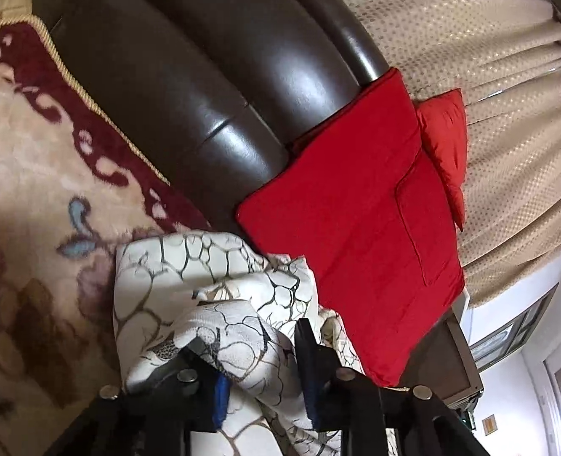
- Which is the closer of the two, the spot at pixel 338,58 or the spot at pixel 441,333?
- the spot at pixel 338,58
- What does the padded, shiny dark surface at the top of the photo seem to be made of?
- Leather or imitation leather
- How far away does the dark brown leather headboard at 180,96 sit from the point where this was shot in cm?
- about 29.7 cm
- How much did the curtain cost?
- The photo can't tell us that.
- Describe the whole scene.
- The view is tilted, showing a bed with a floral plush cover and a dark padded headboard, with red cushions leaning against it. A white cloth with a dark crackle-like pattern is bunched up near the black gripper at the bottom. A beige patterned curtain and a white wall are in the background on the right.
